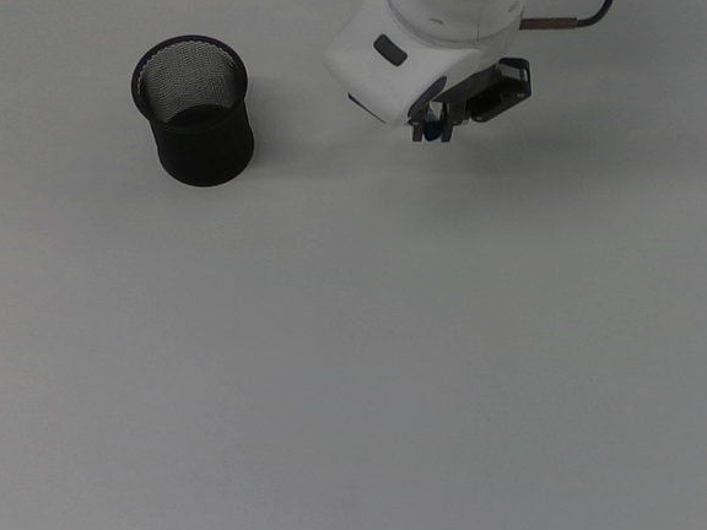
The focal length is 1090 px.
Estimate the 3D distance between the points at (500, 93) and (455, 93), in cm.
8.3
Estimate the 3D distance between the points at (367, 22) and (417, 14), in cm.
4.0
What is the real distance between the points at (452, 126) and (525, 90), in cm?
8.0
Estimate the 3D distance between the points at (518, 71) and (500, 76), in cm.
2.3
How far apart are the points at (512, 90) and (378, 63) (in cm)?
16.1
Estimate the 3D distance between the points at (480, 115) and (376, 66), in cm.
18.3
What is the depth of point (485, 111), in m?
0.803
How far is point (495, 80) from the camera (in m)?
0.759
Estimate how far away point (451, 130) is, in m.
0.840
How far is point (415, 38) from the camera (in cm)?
64.1
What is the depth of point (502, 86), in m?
0.781
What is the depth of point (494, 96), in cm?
79.5
